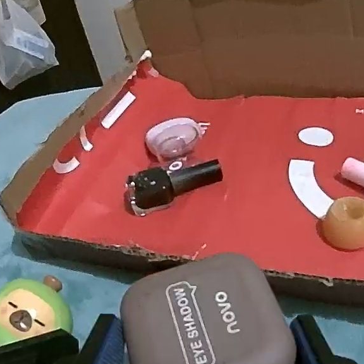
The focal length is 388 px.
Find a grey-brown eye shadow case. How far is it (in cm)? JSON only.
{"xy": [210, 342], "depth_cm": 10.7}
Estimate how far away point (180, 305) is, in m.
0.12
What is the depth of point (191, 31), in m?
0.39
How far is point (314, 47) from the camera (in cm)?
35.6
